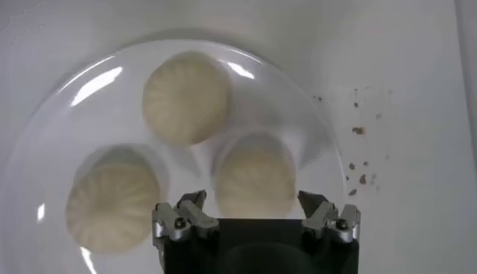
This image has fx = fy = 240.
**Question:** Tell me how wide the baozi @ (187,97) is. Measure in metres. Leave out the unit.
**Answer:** 0.086

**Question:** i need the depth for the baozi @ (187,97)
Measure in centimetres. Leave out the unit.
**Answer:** 21.9

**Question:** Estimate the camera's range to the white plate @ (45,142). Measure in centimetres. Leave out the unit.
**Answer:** 21.4

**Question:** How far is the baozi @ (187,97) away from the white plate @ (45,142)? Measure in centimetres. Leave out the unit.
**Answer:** 13.2

